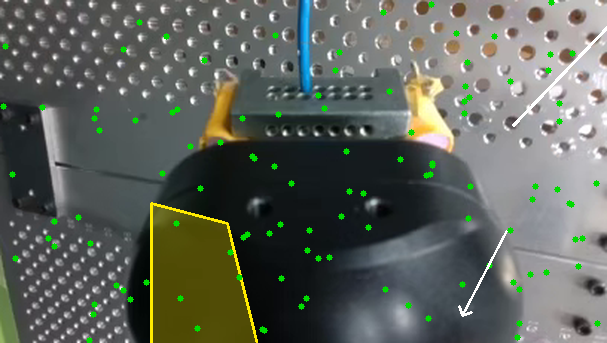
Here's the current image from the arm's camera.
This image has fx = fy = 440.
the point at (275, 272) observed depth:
0.07 m.
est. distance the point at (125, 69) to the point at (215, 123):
0.24 m.
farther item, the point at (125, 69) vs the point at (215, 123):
The point at (125, 69).
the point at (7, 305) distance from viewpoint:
0.47 m.
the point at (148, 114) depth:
0.34 m.
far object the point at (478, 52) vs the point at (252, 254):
The point at (478, 52).
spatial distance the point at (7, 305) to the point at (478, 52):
0.51 m.
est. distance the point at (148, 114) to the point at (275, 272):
0.30 m.
